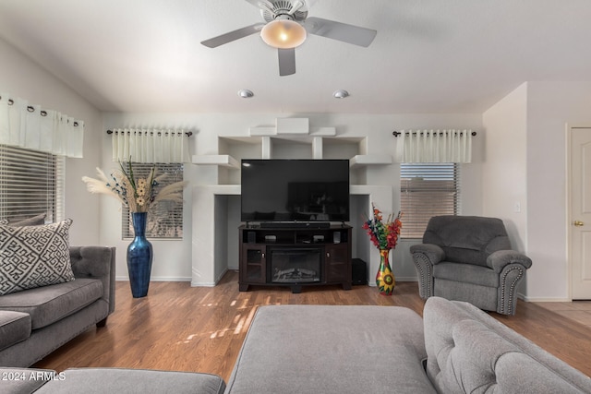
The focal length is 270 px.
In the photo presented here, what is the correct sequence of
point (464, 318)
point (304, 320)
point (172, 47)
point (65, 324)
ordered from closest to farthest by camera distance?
point (464, 318) < point (304, 320) < point (65, 324) < point (172, 47)

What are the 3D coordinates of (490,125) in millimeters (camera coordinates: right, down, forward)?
(2603, -948, 3629)

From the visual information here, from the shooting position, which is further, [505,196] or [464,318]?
[505,196]

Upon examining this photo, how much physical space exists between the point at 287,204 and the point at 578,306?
130 inches

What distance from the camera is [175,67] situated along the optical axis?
2688mm

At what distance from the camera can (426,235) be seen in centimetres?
332

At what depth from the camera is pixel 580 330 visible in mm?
2326

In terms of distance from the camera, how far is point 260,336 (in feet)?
3.82

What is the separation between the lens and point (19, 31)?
2197 millimetres

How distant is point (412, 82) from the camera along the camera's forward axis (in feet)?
9.72

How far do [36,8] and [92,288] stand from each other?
2091mm

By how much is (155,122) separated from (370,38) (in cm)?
316

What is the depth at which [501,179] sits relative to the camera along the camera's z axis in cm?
340

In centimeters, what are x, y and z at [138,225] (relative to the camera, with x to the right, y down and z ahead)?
(-182, 33, 316)

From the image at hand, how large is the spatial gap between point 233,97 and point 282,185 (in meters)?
1.24

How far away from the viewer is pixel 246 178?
3502 mm

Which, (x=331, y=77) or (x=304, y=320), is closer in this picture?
(x=304, y=320)

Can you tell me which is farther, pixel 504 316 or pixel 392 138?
pixel 392 138

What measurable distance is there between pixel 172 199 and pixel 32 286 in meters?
1.86

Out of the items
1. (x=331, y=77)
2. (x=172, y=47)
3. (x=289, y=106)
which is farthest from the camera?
(x=289, y=106)

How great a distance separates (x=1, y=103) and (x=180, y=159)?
169cm

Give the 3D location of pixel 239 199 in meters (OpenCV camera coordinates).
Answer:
(-0.86, 0.04, 4.19)

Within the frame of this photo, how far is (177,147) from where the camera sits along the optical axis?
3684mm
